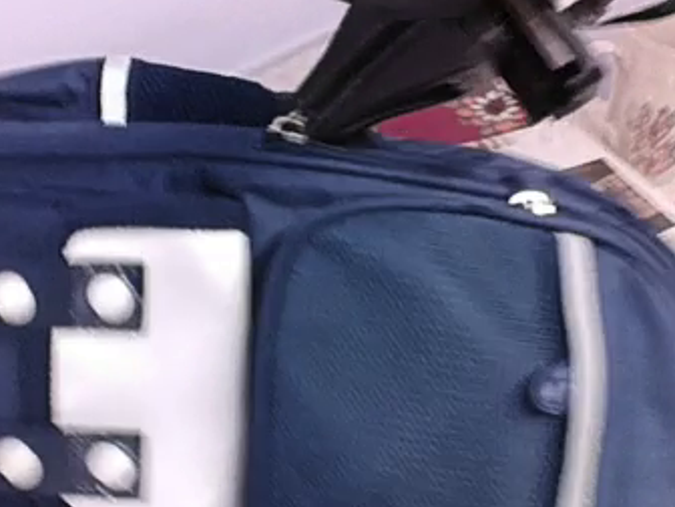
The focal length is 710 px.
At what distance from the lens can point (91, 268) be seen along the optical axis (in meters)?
0.222

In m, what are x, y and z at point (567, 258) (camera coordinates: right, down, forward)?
(0.074, 0.002, 0.221)

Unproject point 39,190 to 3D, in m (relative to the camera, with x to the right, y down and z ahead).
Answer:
(-0.101, -0.022, 0.226)

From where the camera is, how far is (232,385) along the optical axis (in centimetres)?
22.0

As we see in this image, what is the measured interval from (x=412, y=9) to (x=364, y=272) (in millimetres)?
85

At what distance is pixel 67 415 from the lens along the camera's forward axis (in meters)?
0.214

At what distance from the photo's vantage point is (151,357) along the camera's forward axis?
0.721 feet

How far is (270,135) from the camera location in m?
0.242

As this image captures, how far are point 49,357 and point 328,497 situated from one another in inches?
3.93

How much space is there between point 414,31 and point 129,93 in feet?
0.335

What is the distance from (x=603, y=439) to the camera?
20.8 cm

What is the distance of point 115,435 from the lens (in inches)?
8.48

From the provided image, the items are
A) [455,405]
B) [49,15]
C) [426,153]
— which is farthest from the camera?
[49,15]

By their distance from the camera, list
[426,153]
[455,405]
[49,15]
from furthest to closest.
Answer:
[49,15]
[426,153]
[455,405]

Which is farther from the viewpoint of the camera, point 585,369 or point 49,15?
point 49,15

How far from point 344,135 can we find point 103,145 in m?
0.084

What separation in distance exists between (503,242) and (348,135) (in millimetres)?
67

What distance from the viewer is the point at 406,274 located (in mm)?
219

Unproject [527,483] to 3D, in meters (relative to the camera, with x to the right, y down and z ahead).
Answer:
(0.058, 0.070, 0.203)

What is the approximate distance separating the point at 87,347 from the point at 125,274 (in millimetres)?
27

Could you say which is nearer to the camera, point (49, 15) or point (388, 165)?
point (388, 165)

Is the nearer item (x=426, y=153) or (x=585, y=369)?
(x=585, y=369)

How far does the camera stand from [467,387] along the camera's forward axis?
209 millimetres
